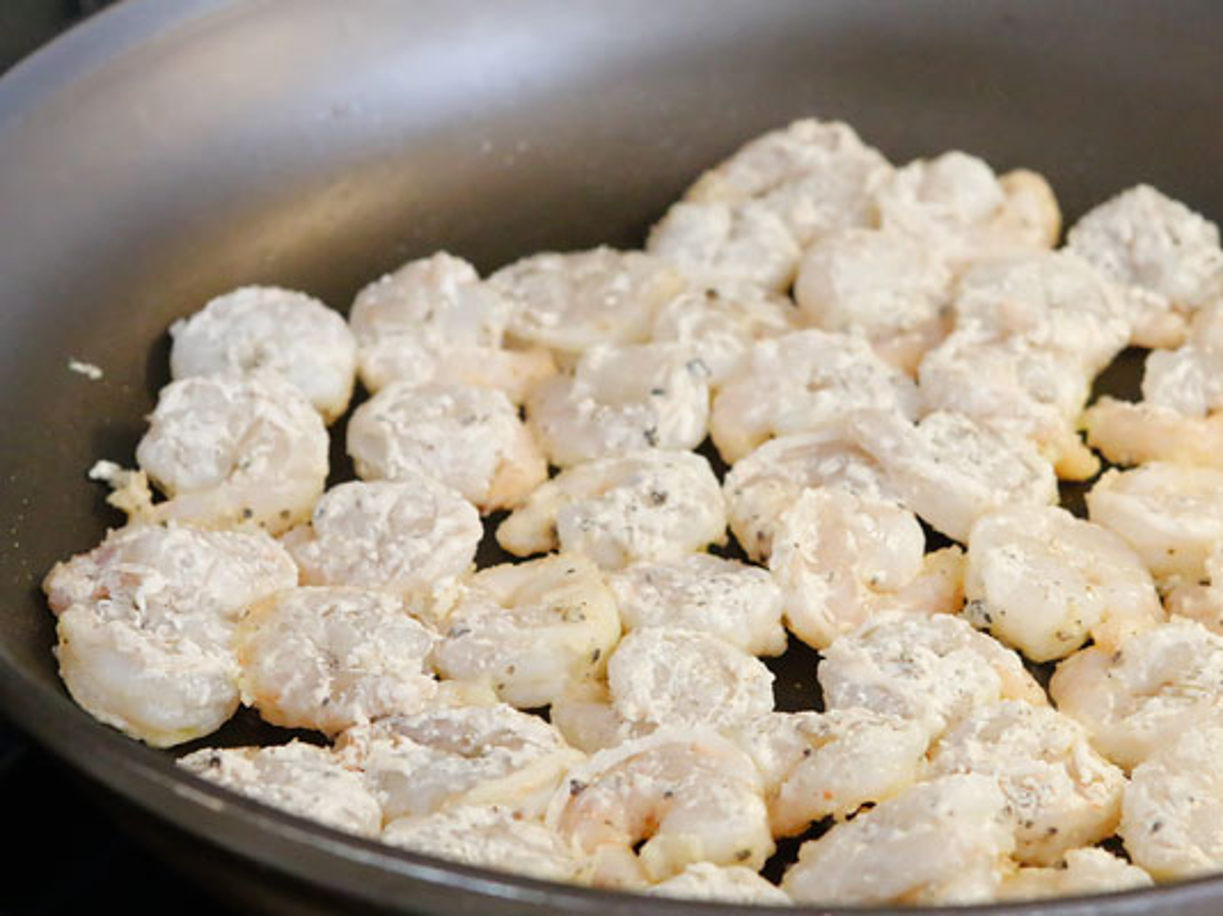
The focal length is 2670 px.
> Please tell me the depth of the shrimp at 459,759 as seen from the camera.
40.6 cm
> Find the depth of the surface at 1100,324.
49.9 cm
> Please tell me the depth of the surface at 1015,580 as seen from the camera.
44.0 cm
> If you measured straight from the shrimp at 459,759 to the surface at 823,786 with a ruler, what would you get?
5.6 cm
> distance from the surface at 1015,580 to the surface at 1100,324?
7.8 cm
